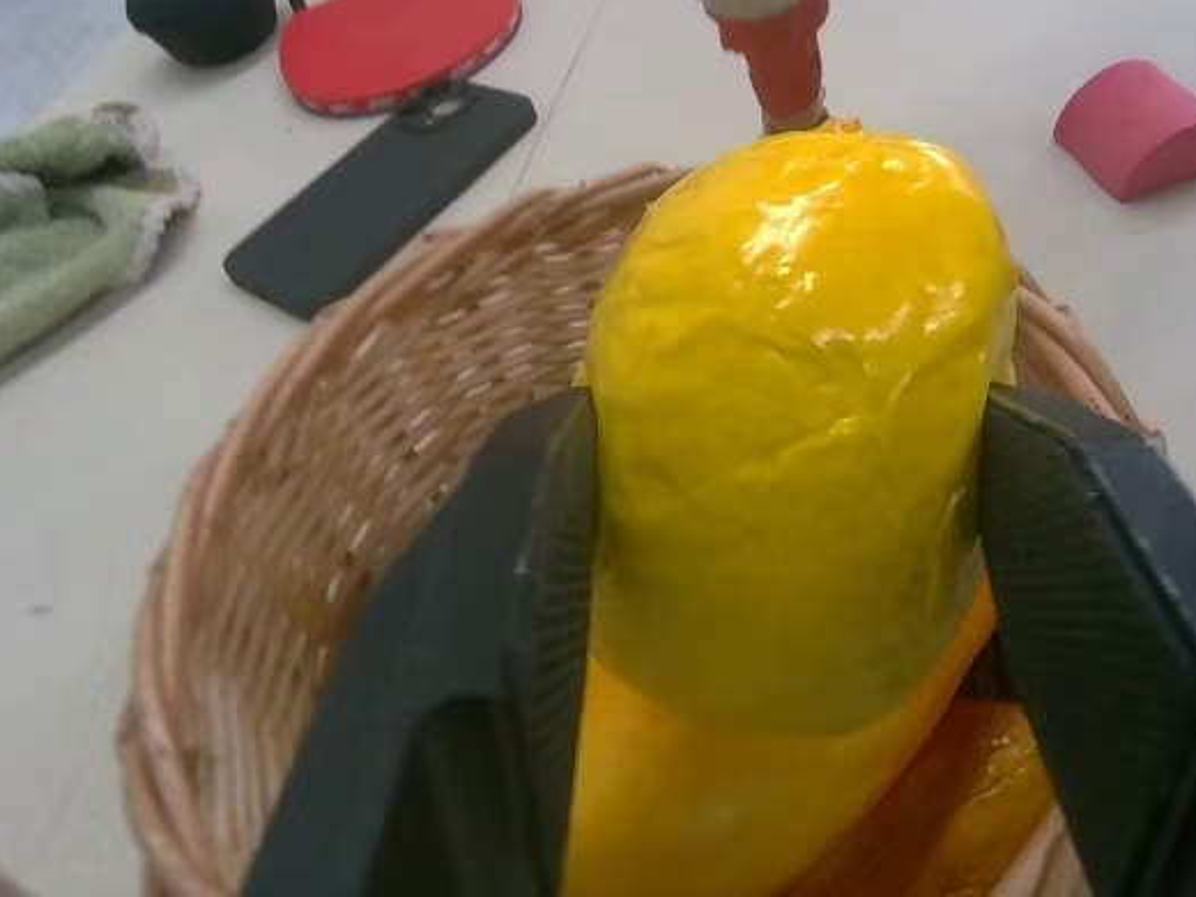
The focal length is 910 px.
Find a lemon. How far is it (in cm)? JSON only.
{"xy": [803, 320], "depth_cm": 8.7}
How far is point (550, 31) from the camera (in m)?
0.51
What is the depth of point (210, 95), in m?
0.55
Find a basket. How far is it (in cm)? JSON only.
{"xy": [359, 431], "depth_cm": 22.5}
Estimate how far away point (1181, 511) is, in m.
0.07
